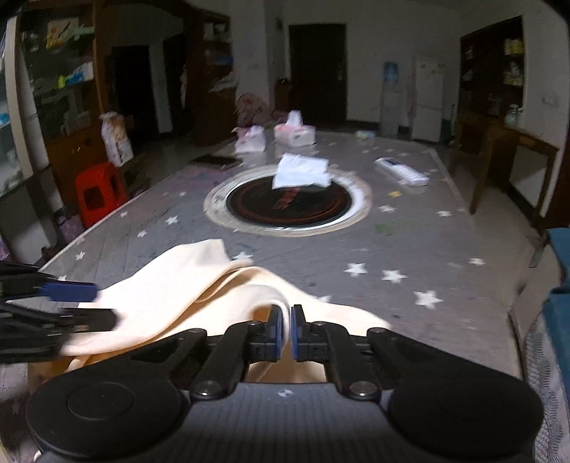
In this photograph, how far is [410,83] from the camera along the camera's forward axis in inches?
135.81

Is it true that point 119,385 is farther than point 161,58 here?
No

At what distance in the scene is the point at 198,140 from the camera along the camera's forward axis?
3.655 metres

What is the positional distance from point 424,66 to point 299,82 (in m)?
2.221

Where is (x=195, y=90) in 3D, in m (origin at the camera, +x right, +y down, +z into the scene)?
(-1.276, -2.251, 3.192)

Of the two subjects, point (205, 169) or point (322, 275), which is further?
point (205, 169)

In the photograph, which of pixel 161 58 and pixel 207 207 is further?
pixel 161 58

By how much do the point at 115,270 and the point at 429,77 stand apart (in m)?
4.615

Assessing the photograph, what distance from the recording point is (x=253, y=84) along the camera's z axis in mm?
3635

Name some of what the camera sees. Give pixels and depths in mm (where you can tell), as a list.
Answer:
- red stool (96, 188): 1570 mm
- cream garment (185, 285)

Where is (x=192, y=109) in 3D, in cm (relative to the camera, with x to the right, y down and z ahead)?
(-136.2, -202.8, 339.8)

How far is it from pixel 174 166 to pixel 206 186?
110.08 inches

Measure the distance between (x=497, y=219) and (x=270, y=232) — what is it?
226.7cm

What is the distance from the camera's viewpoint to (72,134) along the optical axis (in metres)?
1.474

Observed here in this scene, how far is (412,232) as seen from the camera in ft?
1.226

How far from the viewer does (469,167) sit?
2.734 metres

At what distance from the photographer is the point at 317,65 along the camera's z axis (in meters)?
3.890

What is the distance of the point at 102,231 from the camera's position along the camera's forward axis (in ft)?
1.393
